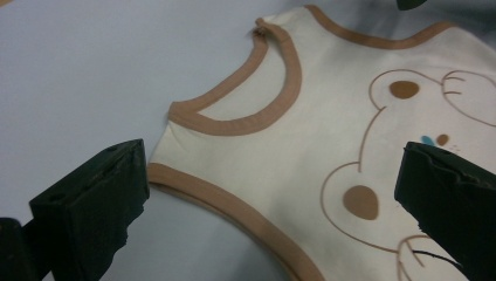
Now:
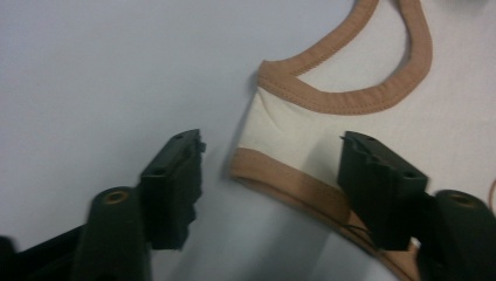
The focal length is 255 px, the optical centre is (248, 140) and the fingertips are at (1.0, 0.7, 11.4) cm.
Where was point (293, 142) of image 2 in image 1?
[191, 157]
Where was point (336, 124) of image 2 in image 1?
[224, 143]
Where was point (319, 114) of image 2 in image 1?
[212, 136]
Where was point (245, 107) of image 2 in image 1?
[160, 134]
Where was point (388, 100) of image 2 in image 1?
[263, 123]
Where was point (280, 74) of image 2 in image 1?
[184, 110]
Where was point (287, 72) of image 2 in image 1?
[190, 108]
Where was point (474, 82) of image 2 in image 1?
[327, 107]
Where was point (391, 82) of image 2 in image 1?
[264, 111]
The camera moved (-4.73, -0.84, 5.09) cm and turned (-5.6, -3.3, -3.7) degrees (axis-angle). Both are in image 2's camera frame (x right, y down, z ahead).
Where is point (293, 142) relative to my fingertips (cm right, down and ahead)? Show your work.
Match in image 1: (191, 157)
Lens distortion: small
With the camera's turn undone = (191, 157) rotated by (5.6, 3.3, 3.7) degrees = (206, 129)
Shift in x = 206 − 293 = -87 px
Pixels from centre = 206 − 248 = -42 px
Depth = (focal length × move right − pixels from centre × move ahead) / shift = (255 × (-4.73) − (-42) × 5.09) / (-87) = (-1206.15 − (-213.78)) / (-87) = -992.37 / (-87) = 11.4 cm
Right of the camera = (x − centre x) × depth / focal length = (293 − 248) × 11.4 / 255 = 2.0 cm
Down from the camera = (y − centre y) × depth / focal length = (142 − 140) × 11.4 / 255 = 0.1 cm
Offset = (right, down, depth) − fingertips = (2.0, 0.1, 11.4) − (1.0, 0.7, 11.4) = (1.0, -0.6, 0.0) cm
Would closing now pinch that exact spot? yes
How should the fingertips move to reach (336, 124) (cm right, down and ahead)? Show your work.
Match in image 1: (224, 143)
Lens distortion: small
With the camera's turn undone = (224, 143) rotated by (5.6, 3.3, 3.7) degrees = (239, 117)
Shift in x = 239 − 336 = -97 px
Pixels from centre = 239 − 248 = -9 px
Depth = (focal length × move right − pixels from centre × move ahead) / shift = (255 × (-4.73) − (-9) × 5.09) / (-97) = (-1206.15 − (-45.81)) / (-97) = -1160.34 / (-97) = 12.0 cm
Right of the camera = (x − centre x) × depth / focal length = (336 − 248) × 12.0 / 255 = 4.1 cm
Down from the camera = (y − centre y) × depth / focal length = (124 − 140) × 12.0 / 255 = -0.8 cm
Offset = (right, down, depth) − fingertips = (4.1, -0.8, 12.0) − (1.0, 0.7, 11.4) = (3.1, -1.5, 0.6) cm
Would closing now pinch that exact spot? maybe
